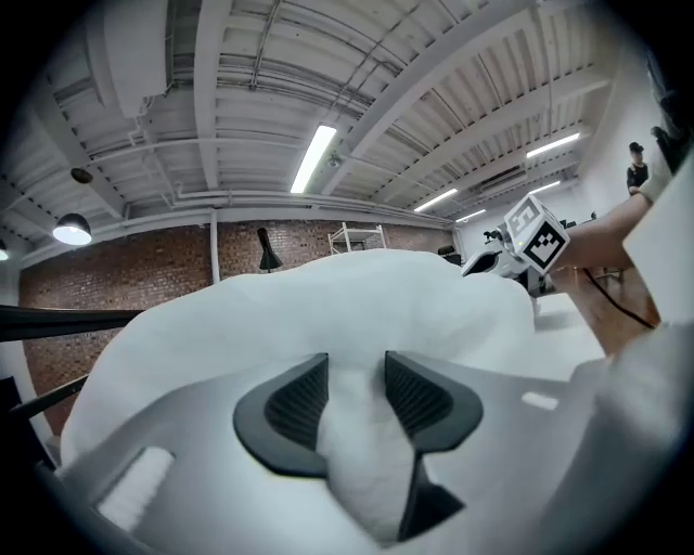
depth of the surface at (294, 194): 2620 millimeters
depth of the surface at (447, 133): 2030 millimeters
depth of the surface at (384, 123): 1515 millimeters
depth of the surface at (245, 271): 2427 millimeters
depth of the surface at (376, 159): 2600 millimeters
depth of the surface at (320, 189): 2801 millimeters
